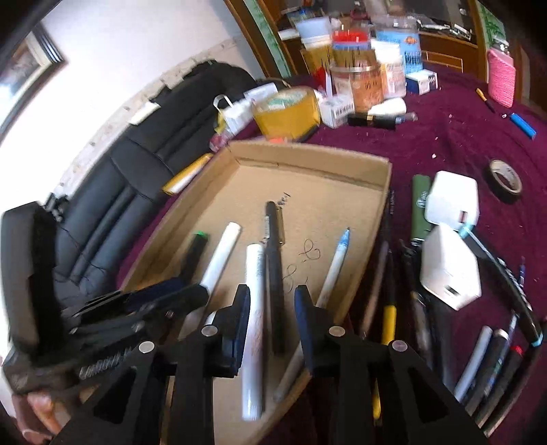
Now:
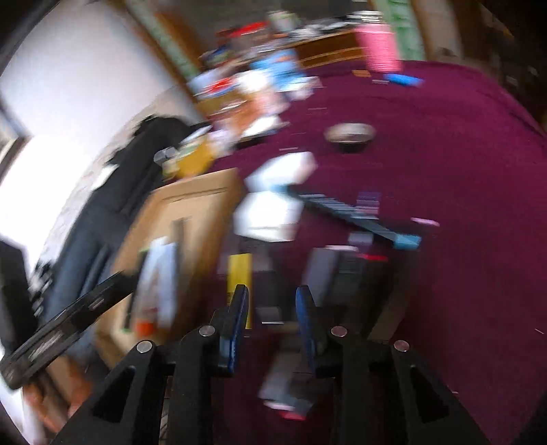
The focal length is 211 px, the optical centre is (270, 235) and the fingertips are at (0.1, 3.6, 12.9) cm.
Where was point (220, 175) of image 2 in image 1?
[365, 161]
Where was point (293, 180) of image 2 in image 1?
[472, 220]
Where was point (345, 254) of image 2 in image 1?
[498, 342]
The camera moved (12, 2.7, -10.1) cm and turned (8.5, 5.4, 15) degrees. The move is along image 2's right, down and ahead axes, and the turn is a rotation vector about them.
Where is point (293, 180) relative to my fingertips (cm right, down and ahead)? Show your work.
In image 1: (472, 220)
Lens distortion: too large to triangulate
Depth: about 22.9 cm
Right of the camera: about 2.5 cm
Down from the camera: about -6.2 cm
From the fingertips = (right, down, depth) - fingertips = (2.5, -6.2, 22.9) - (0.1, 3.6, 12.9) = (2.4, -9.8, 10.0) cm
If I closed now, would that point be between the fingertips? no
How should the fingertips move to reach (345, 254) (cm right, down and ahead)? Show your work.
In image 1: (498, 342)
Lens distortion: too large to triangulate
Depth: about 17.3 cm
Right of the camera: about 6.4 cm
Down from the camera: about 1.6 cm
From the fingertips = (right, down, depth) - fingertips = (6.4, 1.6, 17.3) - (0.1, 3.6, 12.9) = (6.3, -2.0, 4.4) cm
If I closed now, would that point be between the fingertips? no
